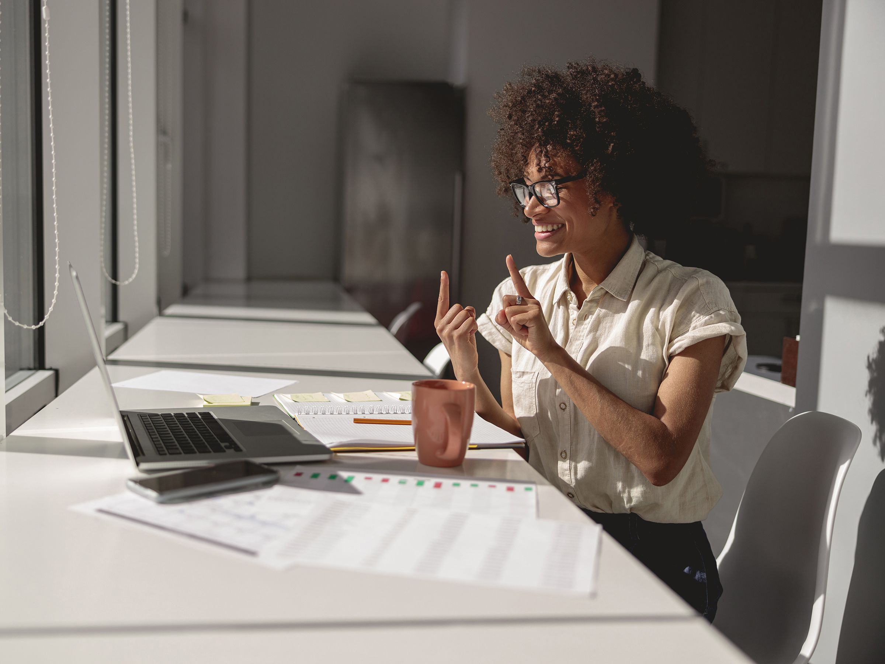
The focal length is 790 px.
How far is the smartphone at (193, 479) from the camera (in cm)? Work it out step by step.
Edges: (137, 493), (274, 469)
Actual size across the view ~ 15.7 cm
Size in the image = sqrt((274 - 137)**2 + (493 - 469)**2) = 139 px
Distance from the camera = focal length * actual size / size in the image = 790 * 15.7 / 139 = 89.2 cm
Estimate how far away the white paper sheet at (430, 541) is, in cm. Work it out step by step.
Edges: (275, 541), (597, 573)
Actual size across the view ~ 30.7 cm
Size in the image = sqrt((597 - 275)**2 + (573 - 541)**2) = 324 px
Distance from the camera = focal length * actual size / size in the image = 790 * 30.7 / 324 = 74.9 cm
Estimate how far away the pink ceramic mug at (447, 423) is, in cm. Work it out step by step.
Edges: (443, 379), (443, 467)
Actual size across the view ~ 11.4 cm
Size in the image = 467 - 379 = 88 px
Distance from the camera = focal length * actual size / size in the image = 790 * 11.4 / 88 = 102.3 cm
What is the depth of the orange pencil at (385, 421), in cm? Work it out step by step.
Edges: (353, 420), (411, 422)
Actual size across the view ~ 9.3 cm
Size in the image = sqrt((411 - 353)**2 + (422 - 420)**2) = 58 px
Distance from the camera = focal length * actual size / size in the image = 790 * 9.3 / 58 = 126.7 cm
